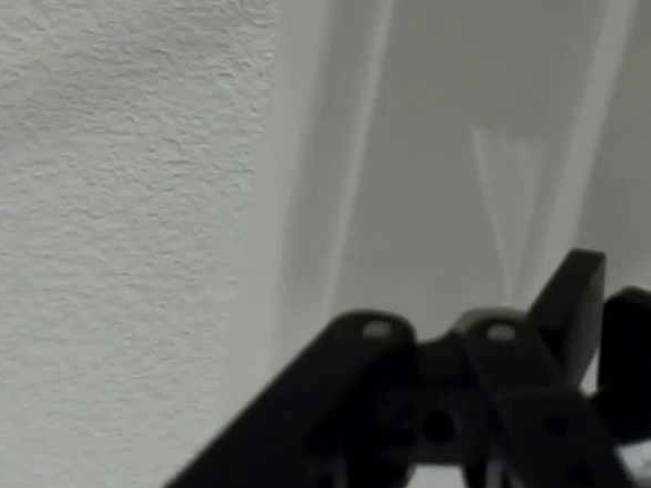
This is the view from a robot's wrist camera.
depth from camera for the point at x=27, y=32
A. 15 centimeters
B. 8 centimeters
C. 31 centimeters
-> C. 31 centimeters
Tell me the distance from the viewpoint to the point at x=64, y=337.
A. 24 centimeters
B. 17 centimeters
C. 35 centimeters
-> C. 35 centimeters
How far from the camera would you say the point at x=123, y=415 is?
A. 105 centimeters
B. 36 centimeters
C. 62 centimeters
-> B. 36 centimeters
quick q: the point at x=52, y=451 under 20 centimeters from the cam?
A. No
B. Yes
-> A. No
